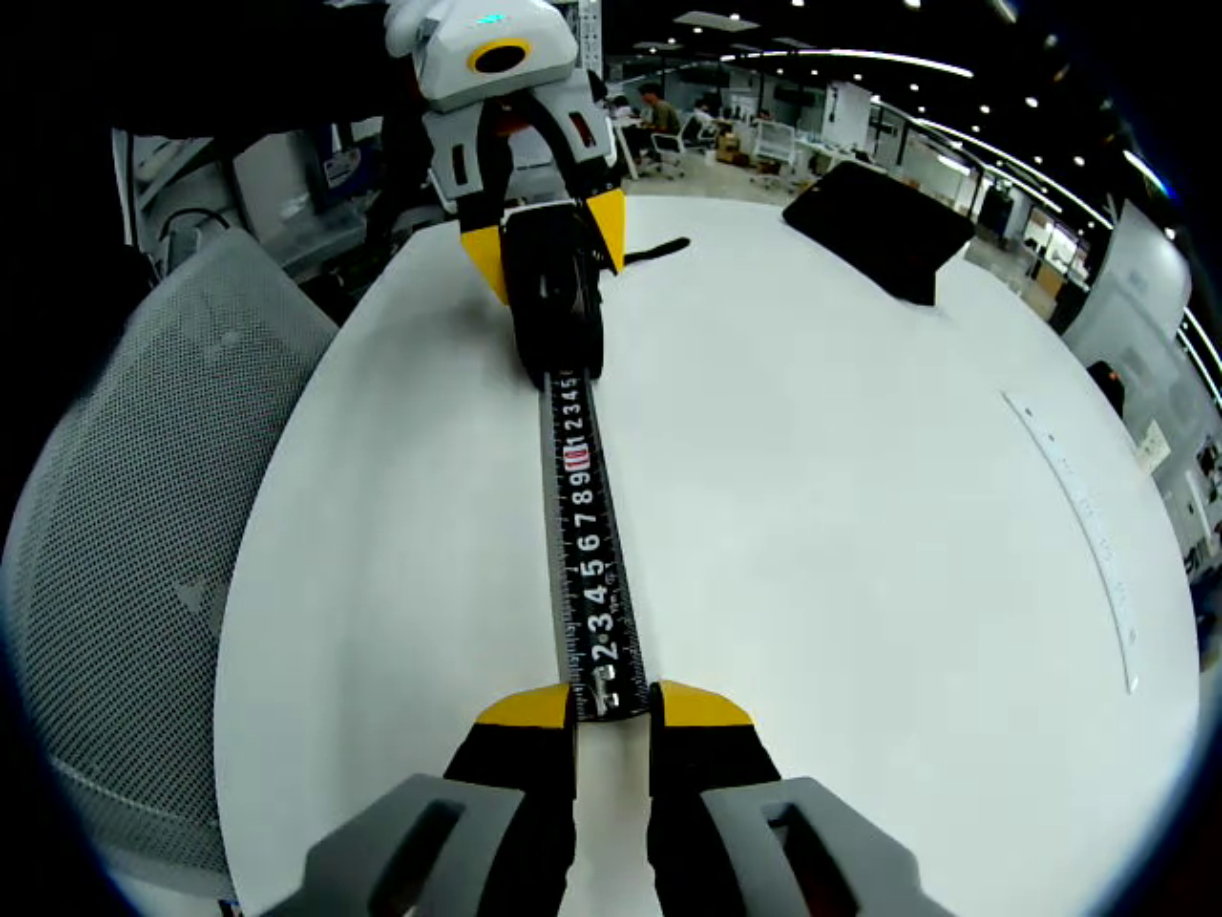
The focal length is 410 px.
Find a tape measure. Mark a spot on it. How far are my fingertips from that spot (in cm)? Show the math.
Where the fingertips would meet: at (626, 669), depth: about 12.5 cm
Tape measure: at (596, 621), depth: about 12.9 cm
Ahead = object depth - fingertip depth = 12.9 - 12.5 = 0.4 cm
Right of the fingertips: about -1.0 cm
Down from the fingertips: about -1.6 cm
Straight-line distance = sqrt(ahead^2 + right^2 + down^2) = sqrt(0.4^2 + (-1.0)^2 + (-1.6)^2) = 1.9 cm
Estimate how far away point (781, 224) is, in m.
0.36
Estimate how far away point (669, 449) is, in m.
0.18
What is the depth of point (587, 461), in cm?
17.0
